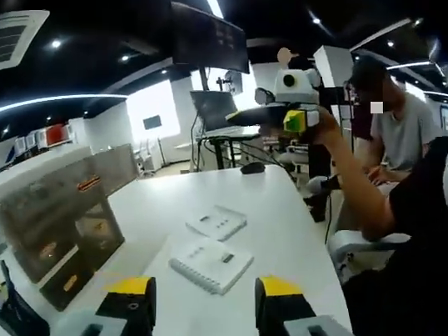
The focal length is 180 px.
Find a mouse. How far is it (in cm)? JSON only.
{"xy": [252, 168], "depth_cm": 63.4}
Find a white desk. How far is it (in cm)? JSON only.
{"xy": [286, 208], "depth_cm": 36.2}
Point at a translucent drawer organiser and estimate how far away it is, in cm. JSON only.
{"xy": [61, 208], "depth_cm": 13.6}
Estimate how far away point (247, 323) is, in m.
0.155
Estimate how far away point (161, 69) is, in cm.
356.9
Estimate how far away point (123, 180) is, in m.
0.235
